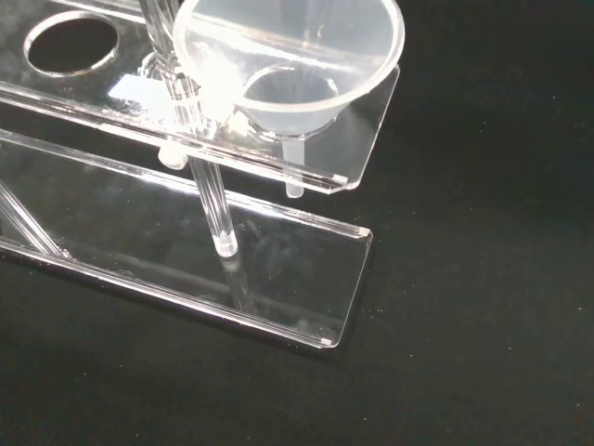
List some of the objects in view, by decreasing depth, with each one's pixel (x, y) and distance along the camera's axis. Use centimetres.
clear acrylic rack: [282, 271], 40.9 cm
clear plastic funnel: [292, 66], 26.3 cm

